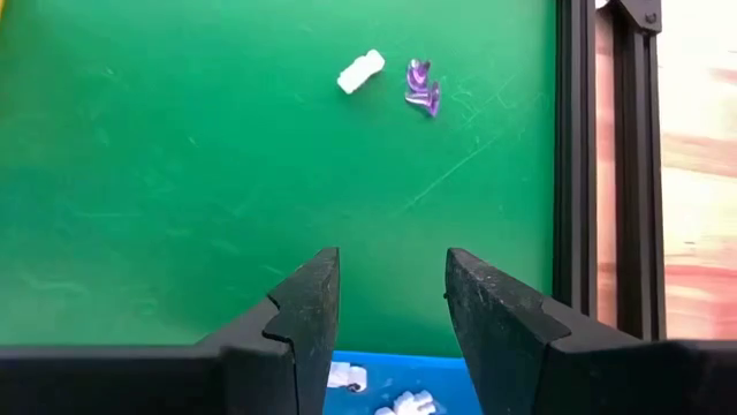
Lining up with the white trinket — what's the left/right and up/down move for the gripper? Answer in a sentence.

That's 16mm left and 51mm up.

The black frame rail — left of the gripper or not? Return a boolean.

false

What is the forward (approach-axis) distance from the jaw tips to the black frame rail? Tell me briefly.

Roughly 150mm ahead of the tips.

